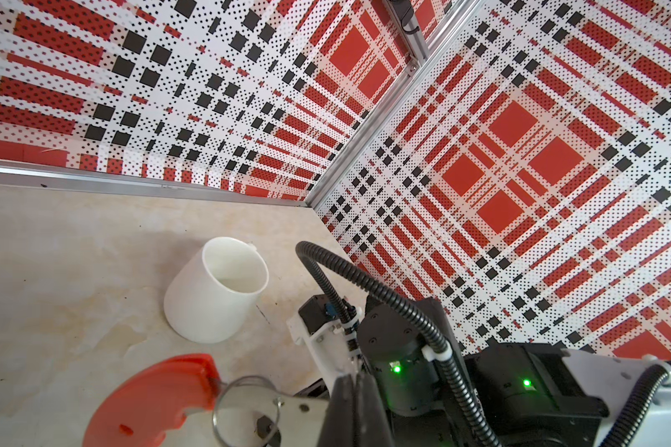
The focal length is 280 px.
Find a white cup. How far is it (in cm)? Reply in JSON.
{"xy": [215, 289], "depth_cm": 28.9}
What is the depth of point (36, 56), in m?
0.299
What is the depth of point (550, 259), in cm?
59.8
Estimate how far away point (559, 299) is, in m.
0.594
